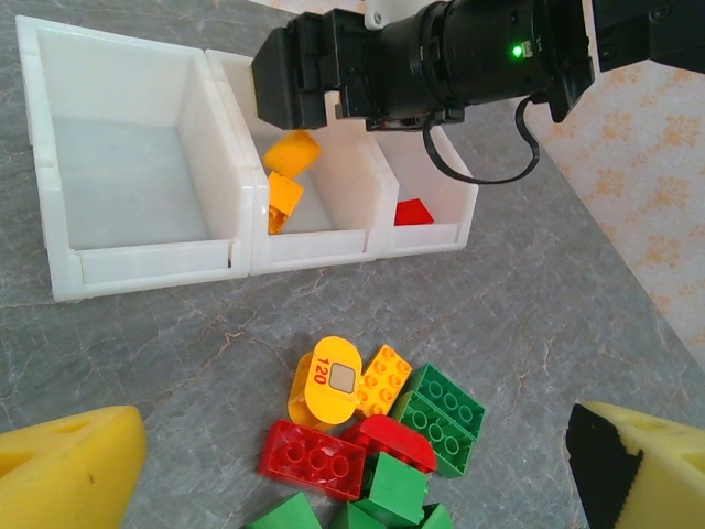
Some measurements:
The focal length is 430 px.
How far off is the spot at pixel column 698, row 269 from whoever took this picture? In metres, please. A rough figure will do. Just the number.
0.65
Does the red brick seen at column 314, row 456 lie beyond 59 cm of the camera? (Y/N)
N
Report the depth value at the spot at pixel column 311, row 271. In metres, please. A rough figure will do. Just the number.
0.38
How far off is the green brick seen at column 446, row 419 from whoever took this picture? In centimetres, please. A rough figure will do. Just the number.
33
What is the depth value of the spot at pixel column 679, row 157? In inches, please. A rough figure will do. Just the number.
26
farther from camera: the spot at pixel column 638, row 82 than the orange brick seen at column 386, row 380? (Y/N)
Y
